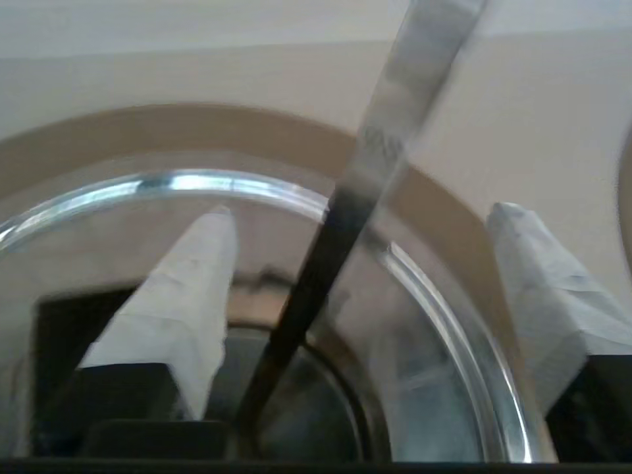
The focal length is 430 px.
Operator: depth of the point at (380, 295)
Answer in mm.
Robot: It's roughly 185mm from the lens.
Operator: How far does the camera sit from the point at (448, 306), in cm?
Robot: It's 18.0cm away.
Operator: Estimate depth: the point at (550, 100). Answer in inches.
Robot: The camera is 9.1in from the point at (550, 100).
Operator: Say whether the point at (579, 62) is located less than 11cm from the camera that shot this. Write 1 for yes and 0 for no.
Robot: 0
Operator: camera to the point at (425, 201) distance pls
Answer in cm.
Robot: 20.2cm or so.
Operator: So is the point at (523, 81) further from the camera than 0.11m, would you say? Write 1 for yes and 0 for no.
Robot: 1
